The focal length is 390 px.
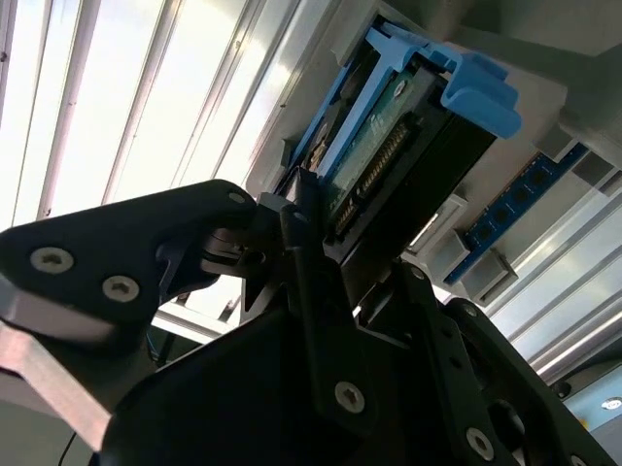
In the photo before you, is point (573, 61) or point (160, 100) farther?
point (160, 100)

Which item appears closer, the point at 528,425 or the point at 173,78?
the point at 528,425

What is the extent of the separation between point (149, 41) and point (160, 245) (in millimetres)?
191

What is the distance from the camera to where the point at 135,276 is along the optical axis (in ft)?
0.233

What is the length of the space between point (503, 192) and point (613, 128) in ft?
0.556

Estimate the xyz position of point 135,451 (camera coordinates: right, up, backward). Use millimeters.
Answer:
(-23, -30, -51)

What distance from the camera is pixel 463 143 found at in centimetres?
9.8

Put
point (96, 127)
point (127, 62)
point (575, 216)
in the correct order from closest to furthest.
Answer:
point (127, 62)
point (96, 127)
point (575, 216)

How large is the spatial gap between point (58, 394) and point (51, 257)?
2.3 cm

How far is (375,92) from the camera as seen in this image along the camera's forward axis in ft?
0.435

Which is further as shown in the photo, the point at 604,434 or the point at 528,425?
the point at 604,434

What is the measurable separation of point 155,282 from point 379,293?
74 millimetres

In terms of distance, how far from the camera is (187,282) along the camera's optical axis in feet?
0.328

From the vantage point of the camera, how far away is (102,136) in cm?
25.6

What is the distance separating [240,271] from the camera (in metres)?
0.109

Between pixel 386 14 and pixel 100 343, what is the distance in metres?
0.173

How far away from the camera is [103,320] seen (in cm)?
6.1

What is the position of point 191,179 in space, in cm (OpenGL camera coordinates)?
(-8.3, 3.7, -27.3)

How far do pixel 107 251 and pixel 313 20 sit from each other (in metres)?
0.194

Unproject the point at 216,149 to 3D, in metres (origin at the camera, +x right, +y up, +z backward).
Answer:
(-0.063, 0.056, -0.260)

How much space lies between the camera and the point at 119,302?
65mm

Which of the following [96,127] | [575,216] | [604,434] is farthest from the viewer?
[604,434]

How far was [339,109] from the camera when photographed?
186 millimetres
